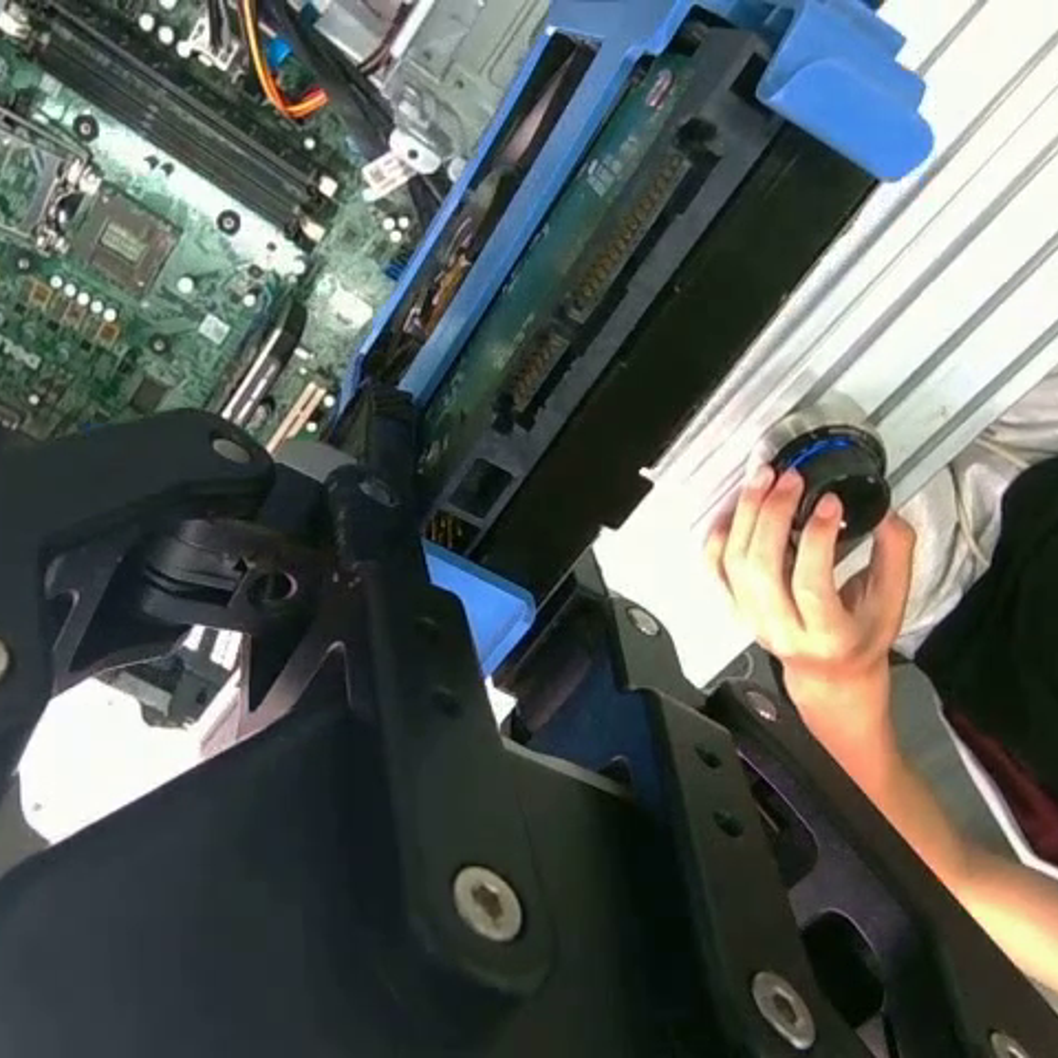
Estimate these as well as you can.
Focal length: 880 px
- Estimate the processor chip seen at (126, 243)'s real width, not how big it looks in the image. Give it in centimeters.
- ~4.1 cm
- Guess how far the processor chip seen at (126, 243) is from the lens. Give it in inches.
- ~16.7 in
